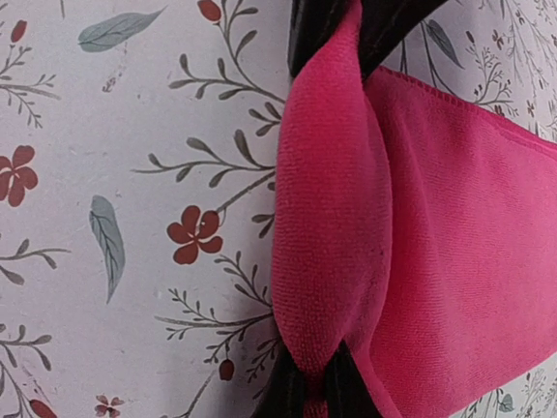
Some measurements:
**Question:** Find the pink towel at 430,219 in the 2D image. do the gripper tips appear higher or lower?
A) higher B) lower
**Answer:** B

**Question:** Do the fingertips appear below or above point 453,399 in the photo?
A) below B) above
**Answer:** B

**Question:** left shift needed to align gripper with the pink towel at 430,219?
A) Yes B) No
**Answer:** B

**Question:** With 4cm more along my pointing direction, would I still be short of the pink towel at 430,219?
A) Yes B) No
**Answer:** A

